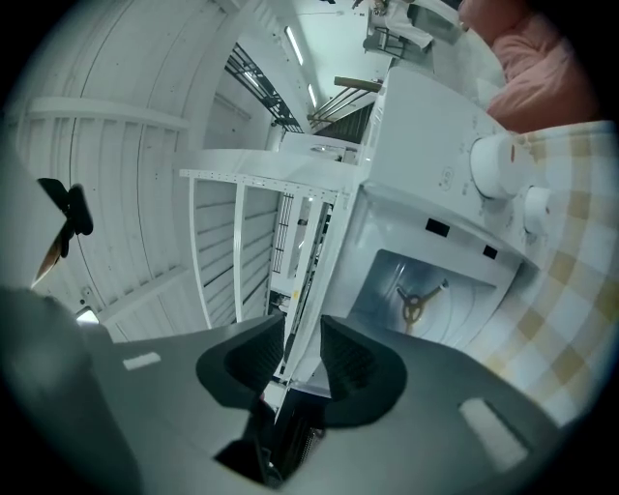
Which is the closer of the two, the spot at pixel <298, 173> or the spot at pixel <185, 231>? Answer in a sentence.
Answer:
Comparing the spot at pixel <298, 173> and the spot at pixel <185, 231>, the smaller distance from the camera belongs to the spot at pixel <298, 173>.
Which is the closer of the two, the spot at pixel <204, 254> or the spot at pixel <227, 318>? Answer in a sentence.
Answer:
Comparing the spot at pixel <204, 254> and the spot at pixel <227, 318>, the smaller distance from the camera belongs to the spot at pixel <204, 254>.
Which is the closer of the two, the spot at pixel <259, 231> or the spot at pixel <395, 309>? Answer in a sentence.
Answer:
Comparing the spot at pixel <259, 231> and the spot at pixel <395, 309>, the smaller distance from the camera belongs to the spot at pixel <395, 309>.
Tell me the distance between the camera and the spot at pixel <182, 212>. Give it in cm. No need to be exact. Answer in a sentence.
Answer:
The spot at pixel <182, 212> has a depth from the camera of 152 cm.
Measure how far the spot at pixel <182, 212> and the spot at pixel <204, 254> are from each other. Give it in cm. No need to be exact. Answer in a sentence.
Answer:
The vector from the spot at pixel <182, 212> to the spot at pixel <204, 254> has a length of 103 cm.
